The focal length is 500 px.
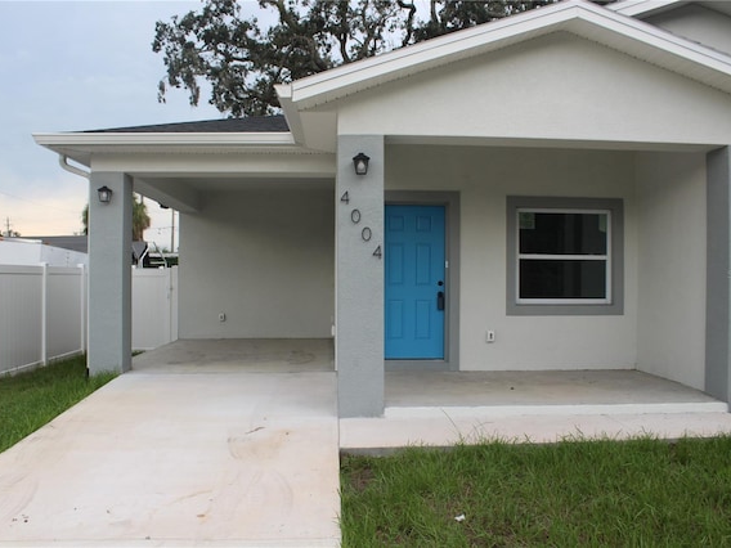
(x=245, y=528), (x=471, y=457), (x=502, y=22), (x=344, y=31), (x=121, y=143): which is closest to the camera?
(x=245, y=528)

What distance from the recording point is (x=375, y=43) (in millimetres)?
17909

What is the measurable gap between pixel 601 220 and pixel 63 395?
734 centimetres

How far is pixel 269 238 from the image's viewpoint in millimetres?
10524

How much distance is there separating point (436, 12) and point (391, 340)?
568 inches

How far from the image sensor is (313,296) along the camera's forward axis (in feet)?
34.4

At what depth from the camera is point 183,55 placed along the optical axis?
59.4 feet

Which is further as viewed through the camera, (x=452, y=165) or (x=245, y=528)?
(x=452, y=165)

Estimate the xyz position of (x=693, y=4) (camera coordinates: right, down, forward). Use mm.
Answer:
(4285, -3528, 6635)

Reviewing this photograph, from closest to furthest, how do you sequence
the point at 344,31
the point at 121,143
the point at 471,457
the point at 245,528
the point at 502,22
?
the point at 245,528
the point at 471,457
the point at 502,22
the point at 121,143
the point at 344,31

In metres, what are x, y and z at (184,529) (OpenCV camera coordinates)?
(-1.08, 1.52, 2.99)

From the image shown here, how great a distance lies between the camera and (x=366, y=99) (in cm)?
496

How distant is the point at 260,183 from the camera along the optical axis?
29.8 feet

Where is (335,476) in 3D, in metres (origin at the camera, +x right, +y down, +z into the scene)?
(-0.22, 1.47, 3.67)

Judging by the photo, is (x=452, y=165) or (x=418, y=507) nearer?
(x=418, y=507)

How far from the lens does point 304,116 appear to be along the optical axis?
522cm

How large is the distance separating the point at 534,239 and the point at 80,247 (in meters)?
29.8

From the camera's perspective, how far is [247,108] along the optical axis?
18.4 meters

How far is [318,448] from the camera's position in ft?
13.7

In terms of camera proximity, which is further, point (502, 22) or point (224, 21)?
point (224, 21)

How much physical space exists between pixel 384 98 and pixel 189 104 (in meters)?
15.6

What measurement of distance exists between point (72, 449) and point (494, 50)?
5284 mm

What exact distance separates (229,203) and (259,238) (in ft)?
3.12
